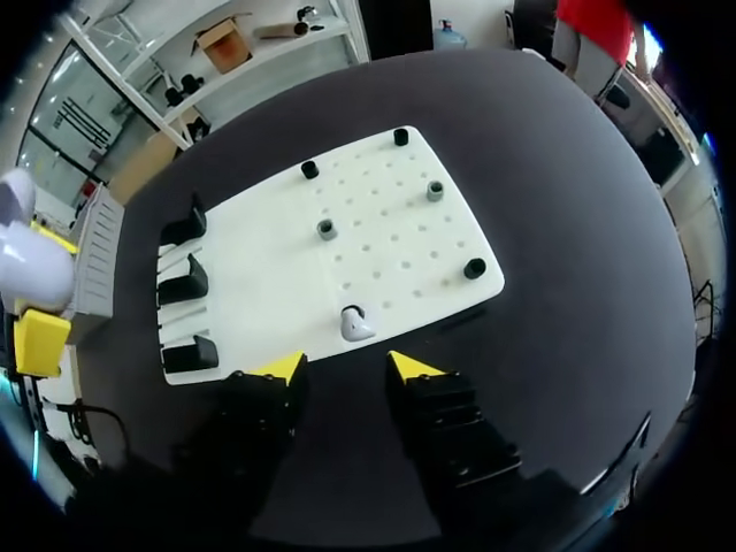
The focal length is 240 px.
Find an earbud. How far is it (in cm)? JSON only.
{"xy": [354, 326], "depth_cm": 11.6}
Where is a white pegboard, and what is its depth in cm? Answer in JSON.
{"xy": [380, 230], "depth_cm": 16.5}
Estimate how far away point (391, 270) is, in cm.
15.5
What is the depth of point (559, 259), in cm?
13.5
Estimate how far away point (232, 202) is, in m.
0.203
